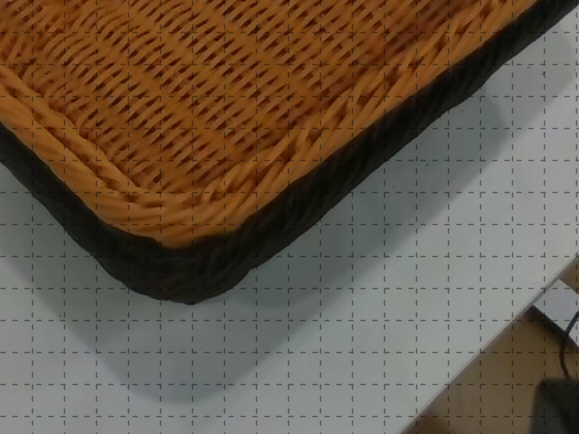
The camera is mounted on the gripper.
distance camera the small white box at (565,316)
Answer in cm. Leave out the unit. 140.4
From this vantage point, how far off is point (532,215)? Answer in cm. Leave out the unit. 47.6
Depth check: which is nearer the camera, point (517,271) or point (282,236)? point (282,236)
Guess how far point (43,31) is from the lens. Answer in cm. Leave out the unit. 43.7
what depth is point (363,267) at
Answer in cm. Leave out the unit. 45.5
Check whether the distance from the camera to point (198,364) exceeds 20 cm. Yes.
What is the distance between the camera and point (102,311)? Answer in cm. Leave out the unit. 43.4
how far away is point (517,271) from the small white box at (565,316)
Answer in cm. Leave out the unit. 99.8
